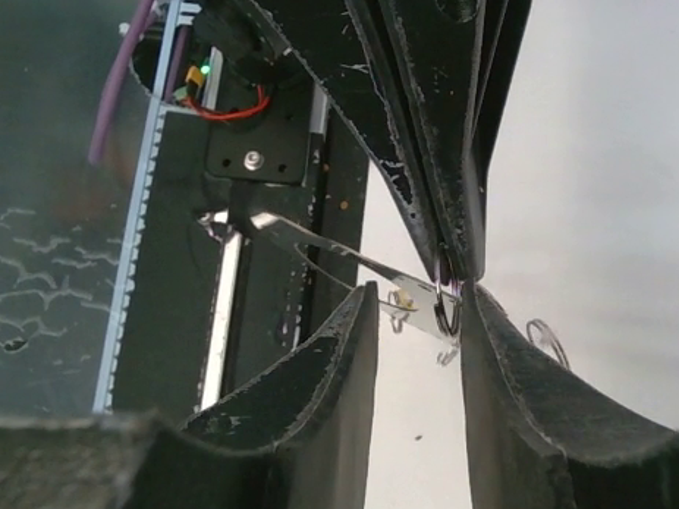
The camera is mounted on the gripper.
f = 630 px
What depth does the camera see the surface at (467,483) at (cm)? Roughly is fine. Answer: 43 centimeters
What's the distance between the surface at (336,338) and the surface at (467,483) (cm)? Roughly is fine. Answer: 36 centimeters
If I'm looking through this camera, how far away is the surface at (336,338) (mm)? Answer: 109 millimeters
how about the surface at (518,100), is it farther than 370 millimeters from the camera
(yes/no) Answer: Yes
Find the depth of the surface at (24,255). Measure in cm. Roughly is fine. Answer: 46 centimeters
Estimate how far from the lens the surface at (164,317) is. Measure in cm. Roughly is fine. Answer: 45 centimeters
